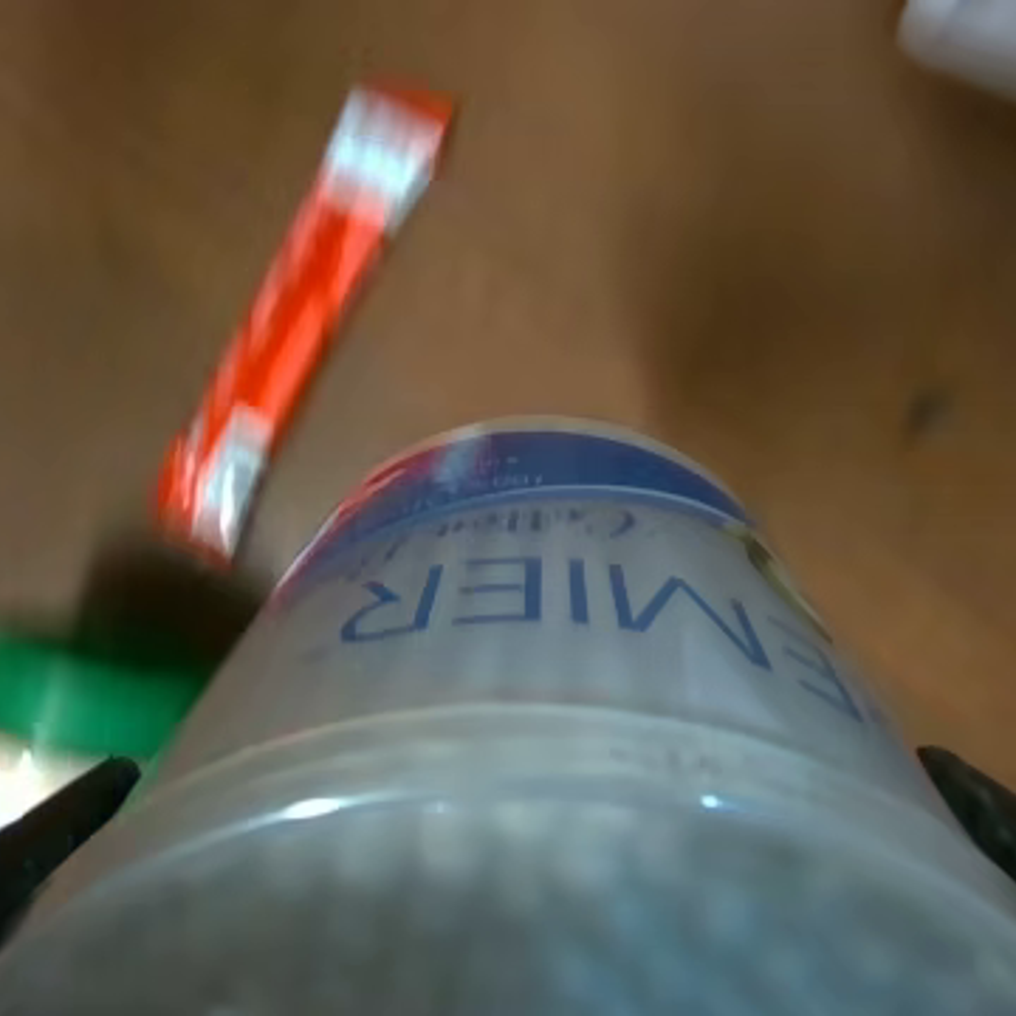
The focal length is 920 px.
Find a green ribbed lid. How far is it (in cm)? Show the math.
Pixel: (83, 704)
Endpoints: (72, 751), (93, 655)
Size in pixels = √((93 − 72)² + (751 − 655)²) = 98 px
Real size ≈ 2.5 cm
Distance from the camera = focal length × real size / size in pixels = 920 × 2.5 / 98 = 23.5 cm
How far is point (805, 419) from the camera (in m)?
0.30
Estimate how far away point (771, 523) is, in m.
0.30
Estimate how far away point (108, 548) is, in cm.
30.3
